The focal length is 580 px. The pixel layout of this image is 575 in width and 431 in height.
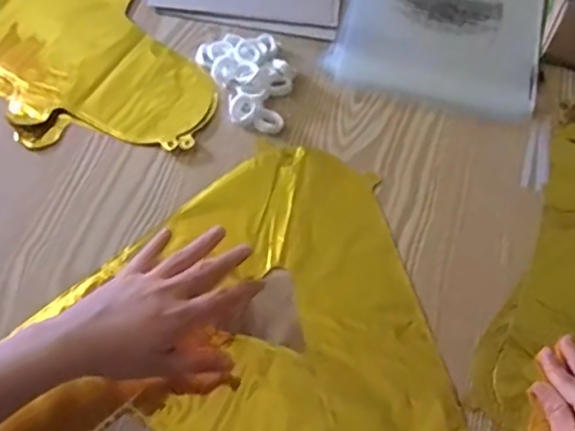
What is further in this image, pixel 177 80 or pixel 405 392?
pixel 177 80

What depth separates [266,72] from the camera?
589 mm

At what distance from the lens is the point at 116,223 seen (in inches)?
20.45

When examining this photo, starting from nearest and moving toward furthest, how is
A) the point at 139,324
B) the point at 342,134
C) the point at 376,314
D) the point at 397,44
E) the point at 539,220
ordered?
the point at 139,324
the point at 376,314
the point at 539,220
the point at 342,134
the point at 397,44

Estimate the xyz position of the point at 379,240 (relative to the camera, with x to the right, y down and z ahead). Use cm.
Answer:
(8.2, 2.3, 50.4)

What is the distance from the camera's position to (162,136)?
22.18 inches

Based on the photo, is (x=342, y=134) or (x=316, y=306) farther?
(x=342, y=134)

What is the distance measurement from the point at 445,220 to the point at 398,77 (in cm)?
17.3

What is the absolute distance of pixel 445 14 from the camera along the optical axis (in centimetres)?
65.4

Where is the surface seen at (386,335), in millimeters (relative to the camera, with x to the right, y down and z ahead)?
(81, 97, 457)

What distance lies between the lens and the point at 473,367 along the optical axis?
1.460 ft

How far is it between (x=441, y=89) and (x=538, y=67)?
108 mm

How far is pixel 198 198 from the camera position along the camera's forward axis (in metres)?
0.53

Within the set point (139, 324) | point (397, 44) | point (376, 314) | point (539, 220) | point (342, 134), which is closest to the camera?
point (139, 324)

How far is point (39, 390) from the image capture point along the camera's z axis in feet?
1.27

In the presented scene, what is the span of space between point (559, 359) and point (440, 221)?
15.6cm

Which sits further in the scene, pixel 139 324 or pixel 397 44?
pixel 397 44

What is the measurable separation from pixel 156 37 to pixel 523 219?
410mm

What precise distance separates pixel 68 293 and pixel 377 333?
25.5cm

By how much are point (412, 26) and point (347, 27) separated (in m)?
0.07

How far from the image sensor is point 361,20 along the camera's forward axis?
2.109 ft

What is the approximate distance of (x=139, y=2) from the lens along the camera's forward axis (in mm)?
654

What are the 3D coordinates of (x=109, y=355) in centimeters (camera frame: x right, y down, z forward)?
(-12.2, 9.7, 40.2)
